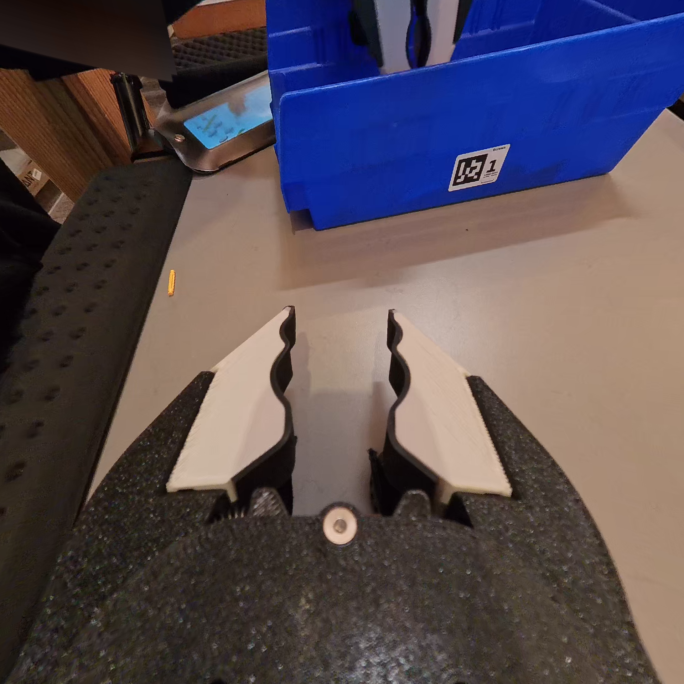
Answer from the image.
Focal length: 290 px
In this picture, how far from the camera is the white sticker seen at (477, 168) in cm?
22.4 centimetres.
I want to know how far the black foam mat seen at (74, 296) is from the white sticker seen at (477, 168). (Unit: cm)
32.0 centimetres.
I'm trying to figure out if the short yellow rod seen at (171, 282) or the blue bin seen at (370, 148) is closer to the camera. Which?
The blue bin.
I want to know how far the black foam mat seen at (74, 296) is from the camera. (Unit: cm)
21.2 centimetres.
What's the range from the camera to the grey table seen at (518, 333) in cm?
18.7 centimetres.
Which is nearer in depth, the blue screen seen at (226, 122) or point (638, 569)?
Point (638, 569).
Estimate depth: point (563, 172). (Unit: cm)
24.2 centimetres.
